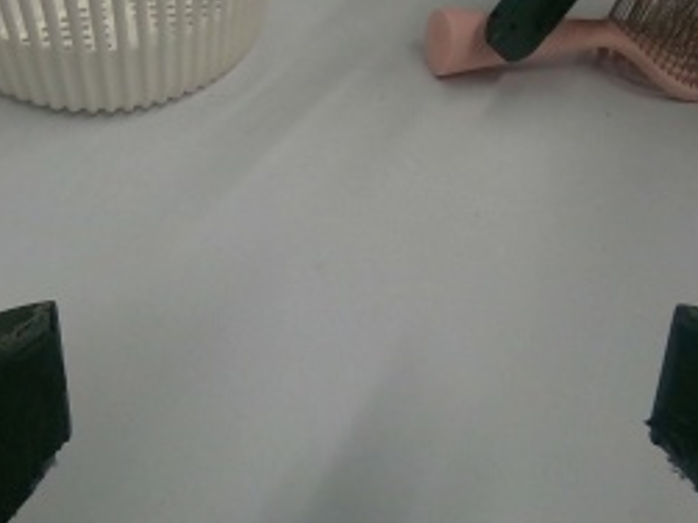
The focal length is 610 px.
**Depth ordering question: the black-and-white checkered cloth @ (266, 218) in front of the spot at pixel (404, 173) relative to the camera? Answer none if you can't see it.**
none

**Measure the spot at pixel (276, 23) to the spot at pixel (613, 346), straight line. Measure in m.**
Close to 0.226m.

**Tell me the distance between the camera and the pink hairbrush @ (677, 37). Measure in m. Answer none if you can't see it.**
Roughly 0.344m from the viewpoint.

